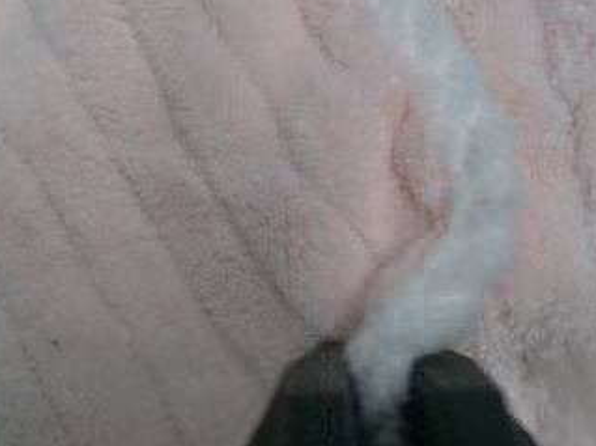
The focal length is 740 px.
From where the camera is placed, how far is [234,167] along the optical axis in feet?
0.349

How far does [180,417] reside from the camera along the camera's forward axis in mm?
104

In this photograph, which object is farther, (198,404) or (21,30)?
(21,30)

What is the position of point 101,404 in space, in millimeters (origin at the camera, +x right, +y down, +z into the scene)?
(-29, 27, 109)

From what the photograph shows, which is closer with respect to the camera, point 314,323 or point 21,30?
point 314,323

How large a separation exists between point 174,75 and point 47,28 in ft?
0.089

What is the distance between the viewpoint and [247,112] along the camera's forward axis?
107 millimetres

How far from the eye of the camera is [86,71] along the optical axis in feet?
0.393

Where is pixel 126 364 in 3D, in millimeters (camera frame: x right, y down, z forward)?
(-26, 21, 109)

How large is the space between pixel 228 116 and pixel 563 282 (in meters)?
0.052

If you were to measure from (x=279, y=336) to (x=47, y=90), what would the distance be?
0.191ft

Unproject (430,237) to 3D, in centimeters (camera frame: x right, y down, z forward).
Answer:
(1.7, 0.2, 9.3)

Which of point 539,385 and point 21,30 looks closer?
point 539,385

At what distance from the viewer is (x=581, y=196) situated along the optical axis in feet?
0.305

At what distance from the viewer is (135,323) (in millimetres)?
109

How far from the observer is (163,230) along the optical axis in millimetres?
111

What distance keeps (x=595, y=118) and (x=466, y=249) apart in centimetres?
2.4

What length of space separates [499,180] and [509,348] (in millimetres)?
21

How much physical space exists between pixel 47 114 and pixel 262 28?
39 mm

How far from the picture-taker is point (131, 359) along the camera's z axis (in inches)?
4.28

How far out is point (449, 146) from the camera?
0.313 ft
